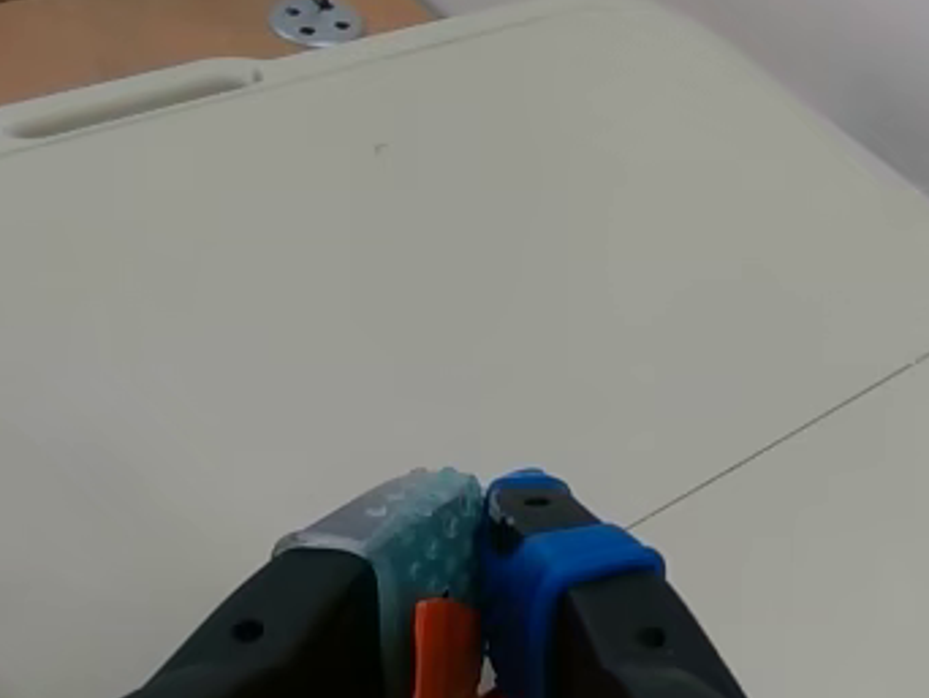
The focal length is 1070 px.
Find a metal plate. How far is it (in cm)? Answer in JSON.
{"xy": [300, 20], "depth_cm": 85.7}
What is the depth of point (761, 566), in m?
0.33
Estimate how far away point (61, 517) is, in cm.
30.1
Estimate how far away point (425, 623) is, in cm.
11.2
